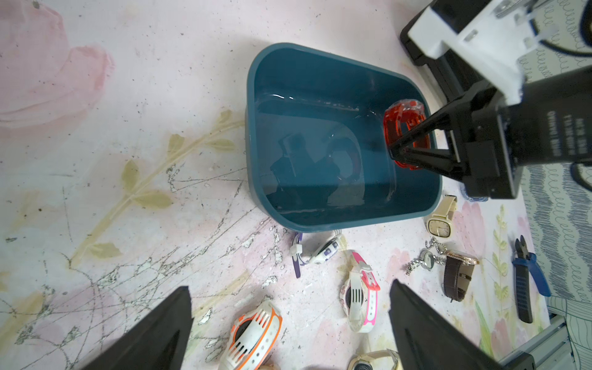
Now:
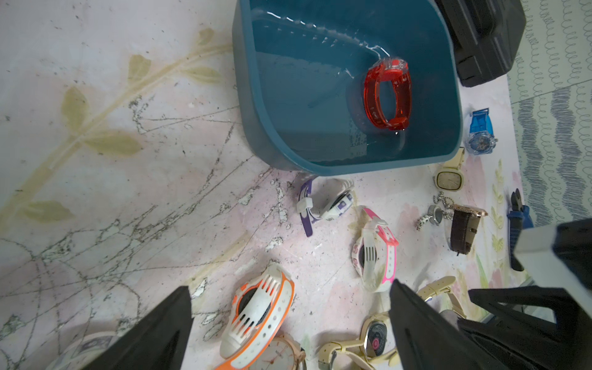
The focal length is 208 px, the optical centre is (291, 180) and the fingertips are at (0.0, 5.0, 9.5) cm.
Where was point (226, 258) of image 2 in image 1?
[228, 292]
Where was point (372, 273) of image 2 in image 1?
[358, 314]
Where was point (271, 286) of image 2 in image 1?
[264, 319]
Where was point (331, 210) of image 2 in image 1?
[318, 255]
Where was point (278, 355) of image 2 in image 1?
out of view
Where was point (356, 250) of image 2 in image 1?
[344, 291]
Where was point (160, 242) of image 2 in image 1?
[179, 276]
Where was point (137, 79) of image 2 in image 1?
[173, 151]
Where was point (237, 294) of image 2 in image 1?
[235, 324]
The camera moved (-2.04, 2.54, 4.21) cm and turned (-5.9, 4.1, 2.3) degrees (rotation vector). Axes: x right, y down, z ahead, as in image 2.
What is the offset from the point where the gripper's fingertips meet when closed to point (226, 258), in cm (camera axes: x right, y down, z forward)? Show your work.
In image 1: (228, 292)
Lens distortion: small, but non-square pixels can throw off triangulation
Estimated depth ≈ 16.3 cm
Right of the camera ≈ -5.1 cm
Down from the camera ≈ 5.7 cm
From the fingertips = (right, down, depth) − fingertips = (-5.1, 5.7, 16.3) − (0.0, 5.0, 9.5) = (-5.1, 0.7, 6.8) cm
Between the fingers? no
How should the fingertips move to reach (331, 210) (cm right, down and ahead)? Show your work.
In image 1: (318, 255)
Lens distortion: small
Without the rotation = (318, 255) rotated by (5.9, -4.1, -2.3) degrees = (305, 230)
Shift in x = 305 − 331 = -26 px
Pixels from centre = 305 − 291 = 14 px
Depth = (focal length × move right − pixels from centre × move ahead) ÷ shift = (208 × (-2.04) − 14 × 4.21) ÷ (-26) = (-424.32 − 58.94) ÷ (-26) = -483.26 ÷ (-26) = 18.6 cm
Right of the camera ≈ 3.6 cm
Down from the camera ≈ 2.5 cm
From the fingertips = (right, down, depth) − fingertips = (3.6, 2.5, 18.6) − (0.0, 5.0, 9.5) = (3.6, -2.5, 9.1) cm
Between the fingers? no
